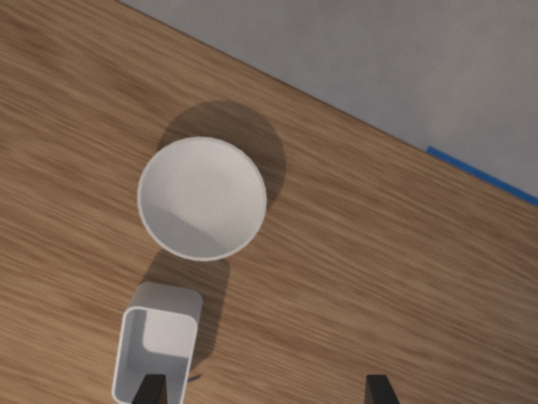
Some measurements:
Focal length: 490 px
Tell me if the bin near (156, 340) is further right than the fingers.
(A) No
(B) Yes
(A)

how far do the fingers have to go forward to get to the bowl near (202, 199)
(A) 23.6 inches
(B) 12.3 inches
(B)

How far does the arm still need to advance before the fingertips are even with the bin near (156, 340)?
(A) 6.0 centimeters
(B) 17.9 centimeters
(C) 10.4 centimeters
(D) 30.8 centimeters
(D)

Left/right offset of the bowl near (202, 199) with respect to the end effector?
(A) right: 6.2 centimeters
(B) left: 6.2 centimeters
(B)

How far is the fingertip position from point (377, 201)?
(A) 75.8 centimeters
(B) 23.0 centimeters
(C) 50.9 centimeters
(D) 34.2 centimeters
(D)

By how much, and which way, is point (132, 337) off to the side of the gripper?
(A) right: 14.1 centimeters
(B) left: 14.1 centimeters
(B)

